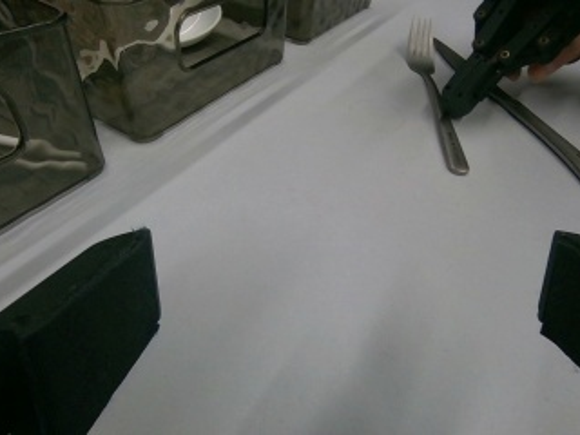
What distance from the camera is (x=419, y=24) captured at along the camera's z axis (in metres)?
0.362

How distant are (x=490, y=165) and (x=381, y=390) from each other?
168 mm

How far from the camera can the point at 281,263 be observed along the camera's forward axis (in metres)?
0.179

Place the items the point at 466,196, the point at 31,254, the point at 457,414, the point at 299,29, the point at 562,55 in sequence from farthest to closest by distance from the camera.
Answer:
the point at 299,29
the point at 562,55
the point at 466,196
the point at 31,254
the point at 457,414

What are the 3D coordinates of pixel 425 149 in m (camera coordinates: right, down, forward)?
(0.087, -0.044, 0.248)

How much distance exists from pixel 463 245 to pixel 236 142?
0.460ft

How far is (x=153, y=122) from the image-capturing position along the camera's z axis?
0.227m

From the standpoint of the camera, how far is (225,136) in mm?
240

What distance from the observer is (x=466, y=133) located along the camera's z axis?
265 mm

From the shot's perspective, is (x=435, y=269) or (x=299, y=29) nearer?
(x=435, y=269)

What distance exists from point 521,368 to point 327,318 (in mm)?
80

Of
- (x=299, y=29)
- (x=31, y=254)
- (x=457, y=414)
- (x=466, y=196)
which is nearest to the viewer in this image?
(x=457, y=414)

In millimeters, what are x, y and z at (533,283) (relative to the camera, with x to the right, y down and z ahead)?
(117, 32, 181)

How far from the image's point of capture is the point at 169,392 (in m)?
0.138

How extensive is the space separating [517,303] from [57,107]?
0.224 meters

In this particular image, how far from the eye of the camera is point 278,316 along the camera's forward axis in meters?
0.161

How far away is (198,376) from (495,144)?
0.769ft

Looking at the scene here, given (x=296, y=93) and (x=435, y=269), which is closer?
(x=435, y=269)

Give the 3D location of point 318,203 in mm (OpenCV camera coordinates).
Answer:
(15, -7, 207)

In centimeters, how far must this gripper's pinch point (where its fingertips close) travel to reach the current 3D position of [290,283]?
6.6

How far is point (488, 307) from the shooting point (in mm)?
170

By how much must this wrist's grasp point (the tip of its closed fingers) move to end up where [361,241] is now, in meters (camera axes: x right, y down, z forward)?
(0.018, 0.005, 0.079)

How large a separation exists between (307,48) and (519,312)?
266 millimetres

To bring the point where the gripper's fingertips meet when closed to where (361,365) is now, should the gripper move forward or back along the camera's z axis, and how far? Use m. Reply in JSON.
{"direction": "forward", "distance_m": 0.037}

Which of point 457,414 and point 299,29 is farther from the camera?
point 299,29

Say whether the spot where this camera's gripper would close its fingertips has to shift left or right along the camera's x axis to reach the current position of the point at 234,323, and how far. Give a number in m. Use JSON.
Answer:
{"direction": "left", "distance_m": 0.039}

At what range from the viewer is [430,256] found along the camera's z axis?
0.188m
